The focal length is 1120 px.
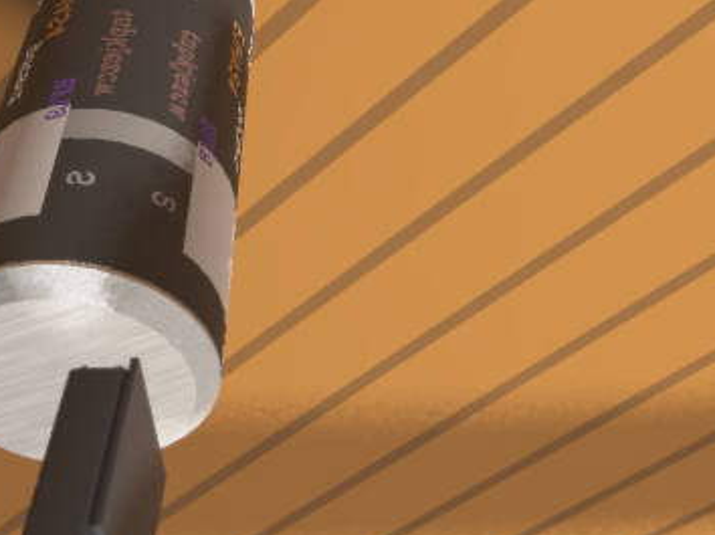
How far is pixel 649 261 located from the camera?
1.201 feet

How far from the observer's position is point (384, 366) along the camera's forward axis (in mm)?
400

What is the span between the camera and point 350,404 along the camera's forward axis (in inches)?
16.33

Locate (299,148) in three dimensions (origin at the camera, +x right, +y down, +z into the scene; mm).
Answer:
(-17, -35, 330)

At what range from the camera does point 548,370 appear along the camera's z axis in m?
0.40

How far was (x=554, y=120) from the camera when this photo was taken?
324 mm

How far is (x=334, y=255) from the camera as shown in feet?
1.18

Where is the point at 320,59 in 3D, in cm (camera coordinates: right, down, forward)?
(-1.0, -5.8, 30.8)

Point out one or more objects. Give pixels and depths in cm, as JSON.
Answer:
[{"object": "can", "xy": [104, 188], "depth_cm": 19.5}]

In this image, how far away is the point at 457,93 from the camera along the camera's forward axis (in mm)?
317

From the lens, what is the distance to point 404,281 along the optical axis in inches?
14.57
